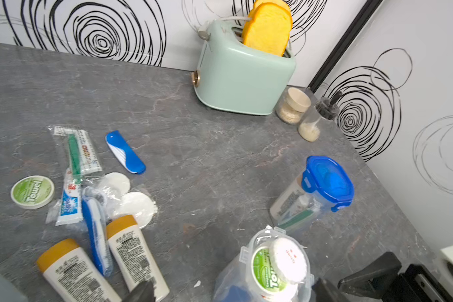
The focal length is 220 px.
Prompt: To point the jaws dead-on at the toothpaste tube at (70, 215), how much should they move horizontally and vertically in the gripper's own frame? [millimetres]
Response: Move 215 mm to the left and 104 mm down.

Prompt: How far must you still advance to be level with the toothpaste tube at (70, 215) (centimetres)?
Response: It's 17.1 cm.

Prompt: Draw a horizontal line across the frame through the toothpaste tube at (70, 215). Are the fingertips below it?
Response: Yes.

